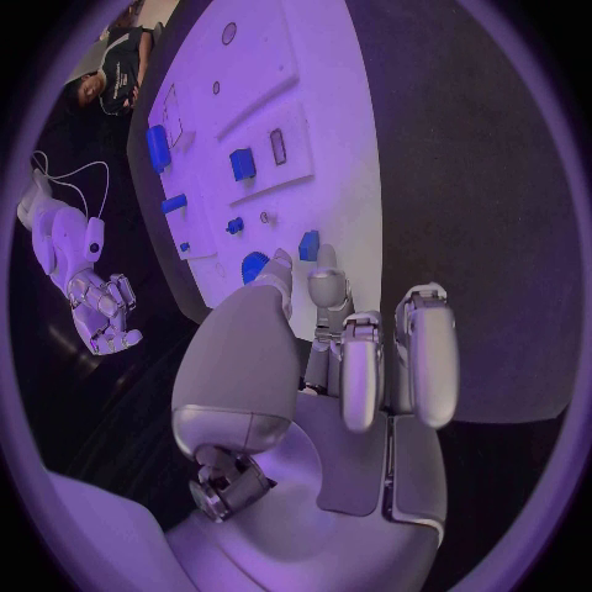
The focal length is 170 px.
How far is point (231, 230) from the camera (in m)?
0.189
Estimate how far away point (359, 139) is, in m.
0.099
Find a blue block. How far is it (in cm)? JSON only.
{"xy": [243, 167], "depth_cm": 13.3}
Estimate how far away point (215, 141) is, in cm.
15.3
